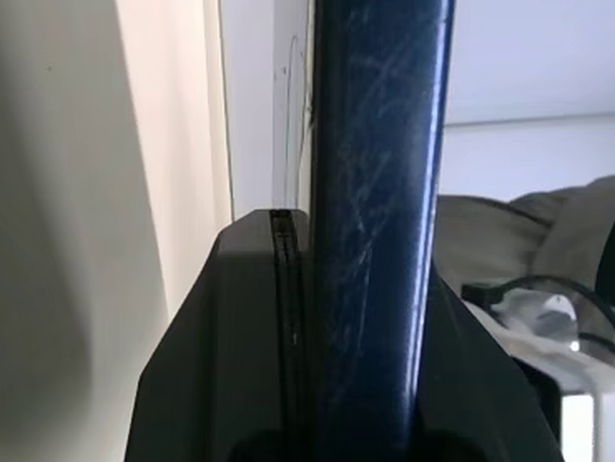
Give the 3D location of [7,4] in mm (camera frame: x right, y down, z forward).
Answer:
(-52, -39, 107)

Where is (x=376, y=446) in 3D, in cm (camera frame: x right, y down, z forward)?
(0.6, 1.9, 6.2)

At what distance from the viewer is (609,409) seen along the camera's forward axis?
0.869ft

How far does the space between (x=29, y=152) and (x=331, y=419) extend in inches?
2.94

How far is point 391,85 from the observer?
0.06 meters

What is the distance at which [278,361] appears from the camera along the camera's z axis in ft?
0.22

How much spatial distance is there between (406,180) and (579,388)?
0.23m

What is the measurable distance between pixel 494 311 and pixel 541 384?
0.10 m

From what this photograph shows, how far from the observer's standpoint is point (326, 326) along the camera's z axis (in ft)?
0.20

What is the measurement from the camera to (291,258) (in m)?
0.08

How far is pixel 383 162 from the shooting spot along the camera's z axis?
59 millimetres

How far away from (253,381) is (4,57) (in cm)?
7.6

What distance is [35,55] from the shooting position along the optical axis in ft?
0.38

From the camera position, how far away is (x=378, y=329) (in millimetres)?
61

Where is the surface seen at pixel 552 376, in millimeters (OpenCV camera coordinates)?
(94, 56, 267)

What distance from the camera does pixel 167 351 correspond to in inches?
2.71

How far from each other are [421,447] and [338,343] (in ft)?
0.04
